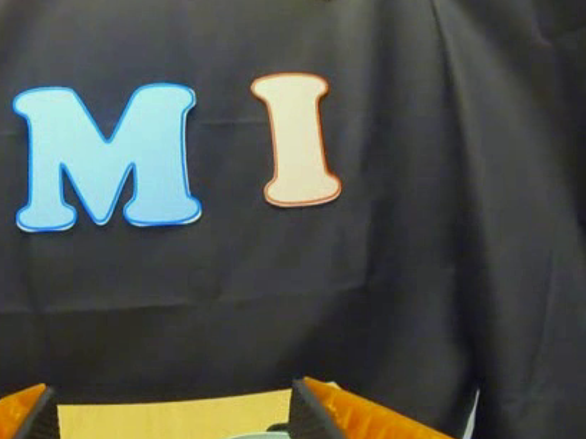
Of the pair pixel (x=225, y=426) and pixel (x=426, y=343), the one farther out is pixel (x=426, y=343).
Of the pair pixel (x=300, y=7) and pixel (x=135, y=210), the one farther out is pixel (x=300, y=7).
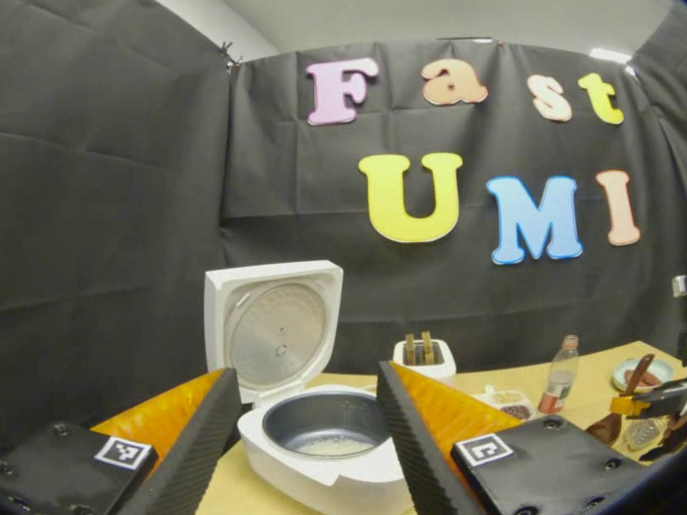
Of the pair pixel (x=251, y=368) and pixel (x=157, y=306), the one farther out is pixel (x=157, y=306).
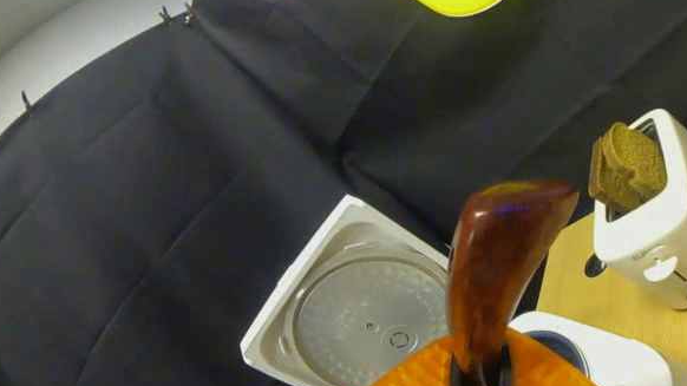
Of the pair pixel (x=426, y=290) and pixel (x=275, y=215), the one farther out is pixel (x=275, y=215).
